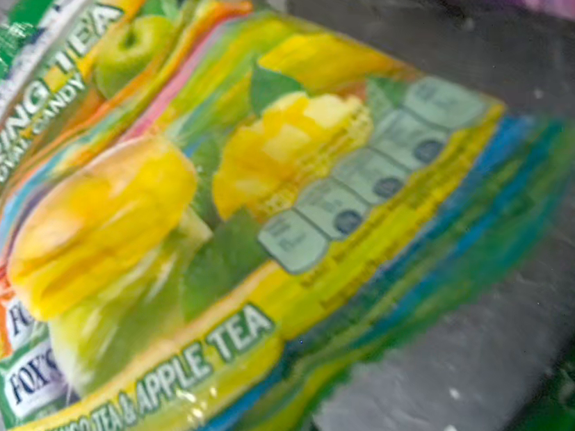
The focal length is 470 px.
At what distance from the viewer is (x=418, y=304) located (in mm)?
85

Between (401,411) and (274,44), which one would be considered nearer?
(274,44)

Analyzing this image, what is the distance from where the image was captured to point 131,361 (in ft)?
0.268

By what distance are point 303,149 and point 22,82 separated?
86 millimetres

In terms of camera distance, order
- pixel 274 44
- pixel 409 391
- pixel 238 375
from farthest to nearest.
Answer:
pixel 409 391, pixel 274 44, pixel 238 375

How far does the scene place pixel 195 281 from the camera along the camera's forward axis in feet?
0.279

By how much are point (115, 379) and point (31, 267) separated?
0.033 metres

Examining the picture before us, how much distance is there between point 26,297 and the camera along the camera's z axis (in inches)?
3.67

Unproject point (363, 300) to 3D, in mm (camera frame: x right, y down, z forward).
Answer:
(11, 13, 83)

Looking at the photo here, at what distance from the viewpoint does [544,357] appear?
195 millimetres

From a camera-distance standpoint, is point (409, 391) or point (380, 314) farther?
point (409, 391)

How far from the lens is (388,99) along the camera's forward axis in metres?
0.095

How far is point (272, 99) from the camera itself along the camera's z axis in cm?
9.7

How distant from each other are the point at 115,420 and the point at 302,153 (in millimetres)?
58

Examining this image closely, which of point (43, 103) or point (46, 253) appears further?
point (43, 103)

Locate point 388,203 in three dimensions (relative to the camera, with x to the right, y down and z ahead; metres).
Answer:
(0.015, -0.002, 0.087)

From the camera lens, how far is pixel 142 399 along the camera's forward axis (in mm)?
79

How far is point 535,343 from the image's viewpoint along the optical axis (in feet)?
0.635

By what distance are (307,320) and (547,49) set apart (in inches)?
5.77

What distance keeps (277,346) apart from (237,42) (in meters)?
0.061

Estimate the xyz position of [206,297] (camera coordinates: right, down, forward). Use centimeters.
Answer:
(-1.5, 1.4, 8.3)

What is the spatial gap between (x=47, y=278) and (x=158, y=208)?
0.029 metres

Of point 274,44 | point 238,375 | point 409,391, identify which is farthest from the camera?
point 409,391
